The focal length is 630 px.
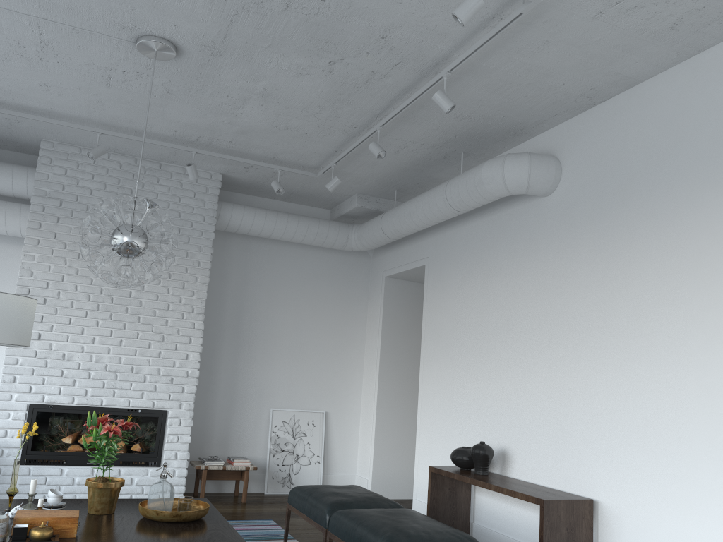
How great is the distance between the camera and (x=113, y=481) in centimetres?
356

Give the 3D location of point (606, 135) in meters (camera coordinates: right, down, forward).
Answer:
(1.65, -0.92, 4.22)

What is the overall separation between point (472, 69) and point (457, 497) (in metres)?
3.22

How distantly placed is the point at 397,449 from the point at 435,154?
3.36 meters

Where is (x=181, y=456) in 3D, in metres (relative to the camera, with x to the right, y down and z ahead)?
(-1.69, 1.74, 5.85)

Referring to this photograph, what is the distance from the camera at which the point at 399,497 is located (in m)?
6.88

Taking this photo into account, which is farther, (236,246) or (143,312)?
(236,246)

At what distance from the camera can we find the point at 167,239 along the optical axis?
3658 mm

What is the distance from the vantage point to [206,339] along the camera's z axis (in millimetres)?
6677

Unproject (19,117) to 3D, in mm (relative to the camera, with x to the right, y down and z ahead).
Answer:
(-2897, -1300, 5302)

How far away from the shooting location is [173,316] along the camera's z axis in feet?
19.7

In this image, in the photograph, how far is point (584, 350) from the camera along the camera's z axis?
13.6 feet

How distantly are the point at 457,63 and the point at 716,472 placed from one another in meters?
2.64

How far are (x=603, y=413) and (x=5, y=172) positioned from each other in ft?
17.6

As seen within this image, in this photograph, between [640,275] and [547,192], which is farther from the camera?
[547,192]

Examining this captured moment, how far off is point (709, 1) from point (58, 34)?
12.2 ft

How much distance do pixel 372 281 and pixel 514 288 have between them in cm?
277

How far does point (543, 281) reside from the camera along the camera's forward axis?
15.1ft

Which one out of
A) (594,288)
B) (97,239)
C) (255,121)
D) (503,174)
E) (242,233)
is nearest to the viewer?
(97,239)

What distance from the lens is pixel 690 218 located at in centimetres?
352

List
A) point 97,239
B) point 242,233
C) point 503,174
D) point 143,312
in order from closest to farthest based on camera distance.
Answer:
point 97,239, point 503,174, point 143,312, point 242,233

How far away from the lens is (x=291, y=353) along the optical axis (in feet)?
23.1

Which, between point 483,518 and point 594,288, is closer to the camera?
point 594,288
